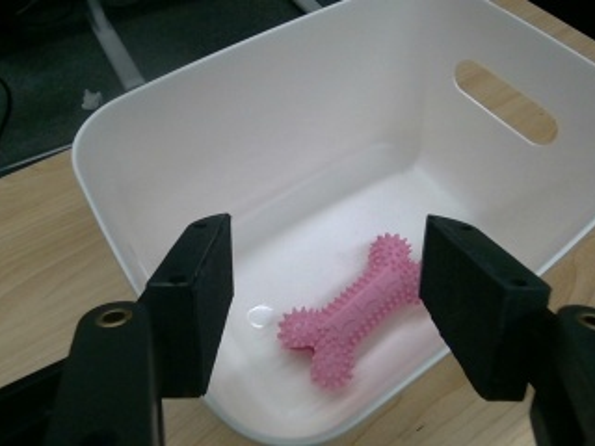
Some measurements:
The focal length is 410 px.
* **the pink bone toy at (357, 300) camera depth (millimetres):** 267
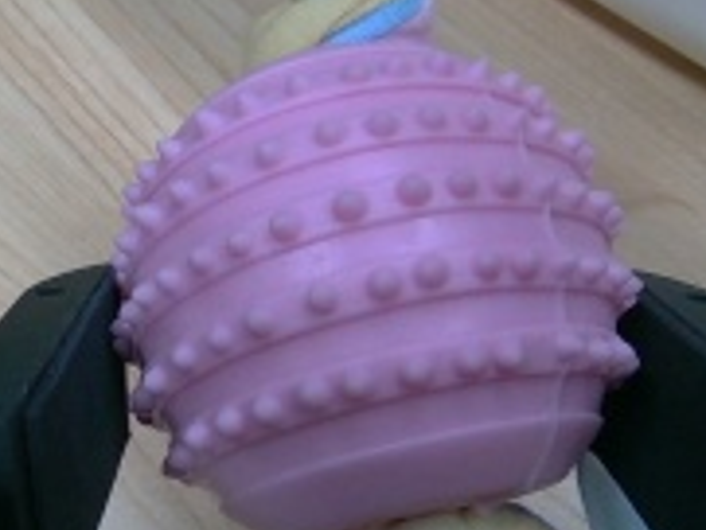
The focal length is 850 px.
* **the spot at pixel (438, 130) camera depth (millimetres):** 82
